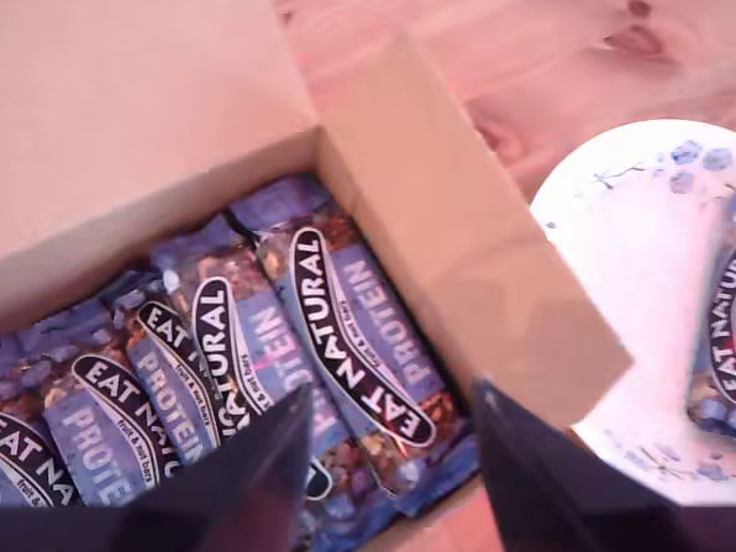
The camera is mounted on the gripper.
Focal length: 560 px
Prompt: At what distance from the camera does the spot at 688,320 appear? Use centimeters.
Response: 29.7 centimetres

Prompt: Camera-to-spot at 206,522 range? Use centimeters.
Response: 7.4 centimetres

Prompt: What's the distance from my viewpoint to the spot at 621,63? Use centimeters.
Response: 34.7 centimetres

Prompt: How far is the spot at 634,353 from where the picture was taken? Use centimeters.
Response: 28.8 centimetres

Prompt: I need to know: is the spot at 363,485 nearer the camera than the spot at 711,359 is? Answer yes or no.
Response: yes

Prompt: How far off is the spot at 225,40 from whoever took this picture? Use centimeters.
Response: 19.5 centimetres

